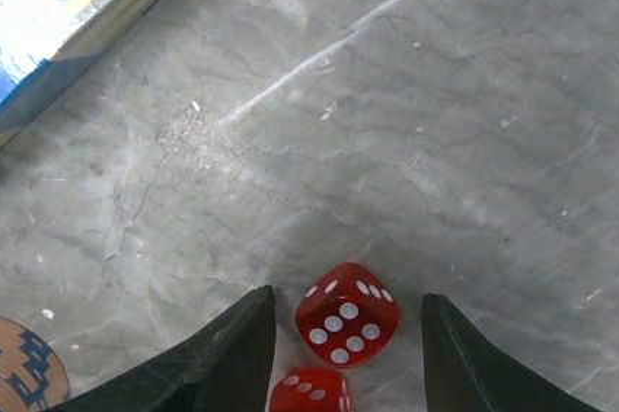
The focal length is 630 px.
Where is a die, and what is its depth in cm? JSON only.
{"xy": [347, 318], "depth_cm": 13.8}
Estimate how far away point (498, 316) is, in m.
0.154
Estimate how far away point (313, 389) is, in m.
0.153
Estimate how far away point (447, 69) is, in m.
0.134
